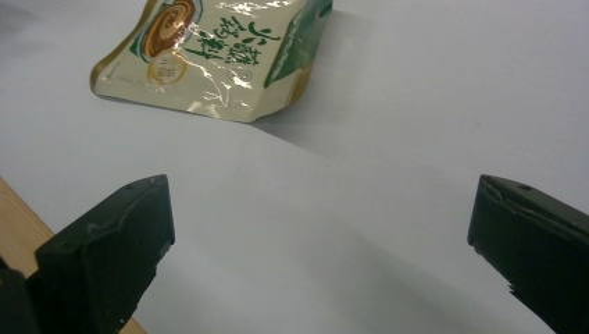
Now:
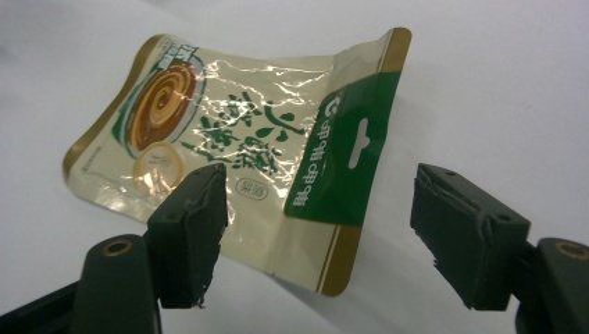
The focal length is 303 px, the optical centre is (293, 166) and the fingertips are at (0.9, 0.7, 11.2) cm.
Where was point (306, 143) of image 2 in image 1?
[280, 45]
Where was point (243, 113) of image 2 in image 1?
[232, 30]
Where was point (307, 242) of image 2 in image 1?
[280, 89]
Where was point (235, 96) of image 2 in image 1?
[225, 19]
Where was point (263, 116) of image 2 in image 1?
[247, 31]
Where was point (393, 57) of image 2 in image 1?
out of view
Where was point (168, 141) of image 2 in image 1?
[174, 48]
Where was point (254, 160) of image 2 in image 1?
[241, 57]
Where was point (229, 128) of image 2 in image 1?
[221, 39]
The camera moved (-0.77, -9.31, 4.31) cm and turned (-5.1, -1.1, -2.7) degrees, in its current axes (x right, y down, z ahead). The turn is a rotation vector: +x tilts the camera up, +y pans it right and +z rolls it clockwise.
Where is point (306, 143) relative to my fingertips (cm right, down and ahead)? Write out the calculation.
Same point in image 1: (280, 45)
Lens distortion: small
Corrected for the turn = (280, 45) rotated by (5.1, 1.1, 2.7) degrees = (292, 12)
Shift in y = 12 − 143 = -131 px
Pixels from centre = 12 − 166 = -154 px
Depth = (focal length × move down − pixels from centre × move ahead) / shift = (303 × (-9.31) − (-154) × 4.31) / (-131) = (-2820.93 − (-663.74)) / (-131) = -2157.19 / (-131) = 16.5 cm
Right of the camera = (x − centre x) × depth / focal length = (306 − 293) × 16.5 / 303 = 0.7 cm
Down from the camera = (y − centre y) × depth / focal length = (143 − 166) × 16.5 / 303 = -1.3 cm
Offset = (right, down, depth) − fingertips = (0.7, -1.3, 16.5) − (0.9, 0.7, 11.2) = (-0.2, -2.0, 5.3) cm
Between the fingers? no
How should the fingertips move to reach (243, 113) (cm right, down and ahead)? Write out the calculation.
Same point in image 1: (232, 30)
Lens distortion: small
Corrected for the turn = (232, 30) rotated by (5.1, 1.1, 2.7) degrees = (243, -6)
Shift in y = -6 − 113 = -119 px
Pixels from centre = -6 − 166 = -172 px
Depth = (focal length × move down − pixels from centre × move ahead) / shift = (303 × (-9.31) − (-172) × 4.31) / (-119) = (-2820.93 − (-741.32)) / (-119) = -2079.61 / (-119) = 17.5 cm
Right of the camera = (x − centre x) × depth / focal length = (243 − 293) × 17.5 / 303 = -2.9 cm
Down from the camera = (y − centre y) × depth / focal length = (113 − 166) × 17.5 / 303 = -3.1 cm
Offset = (right, down, depth) − fingertips = (-2.9, -3.1, 17.5) − (0.9, 0.7, 11.2) = (-3.8, -3.8, 6.3) cm
Between the fingers? no
